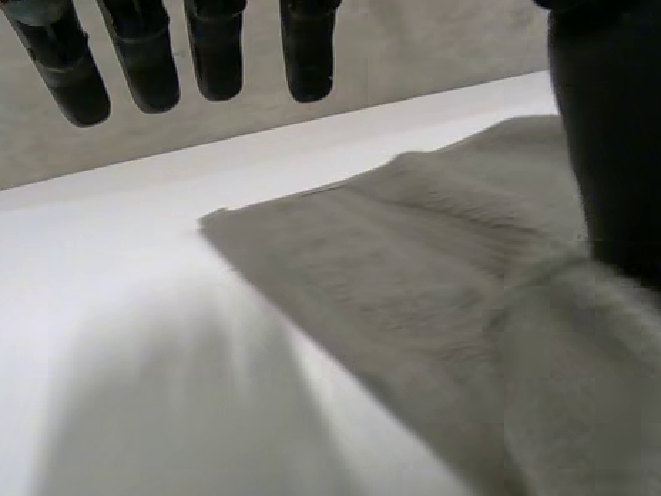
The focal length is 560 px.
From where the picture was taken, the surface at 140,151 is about 62.8 centimeters away.
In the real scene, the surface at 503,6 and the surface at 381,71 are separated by 17.8 centimeters, point to point.
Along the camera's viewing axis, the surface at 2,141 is 58.4 centimeters out.
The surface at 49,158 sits 60.3 centimeters from the camera.
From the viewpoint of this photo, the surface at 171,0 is 58.9 centimeters away.
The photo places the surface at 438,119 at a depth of 61.3 centimeters.
